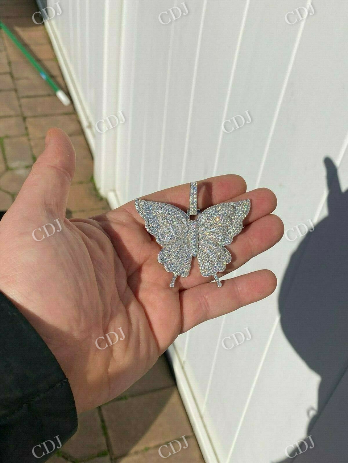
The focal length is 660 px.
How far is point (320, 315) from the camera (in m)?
0.29
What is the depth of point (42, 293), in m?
0.30
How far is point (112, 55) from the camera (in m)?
0.49
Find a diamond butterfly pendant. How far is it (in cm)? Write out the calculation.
Pixel: (193, 234)
Opposite edges: (146, 229), (240, 232)
Apparent size = sqrt((240 - 146)**2 + (232 - 229)**2) = 94 px
Real size ~ 4.7 cm
Depth = focal length * real size / apparent size = 660 * 4.7 / 94 = 33.0 cm
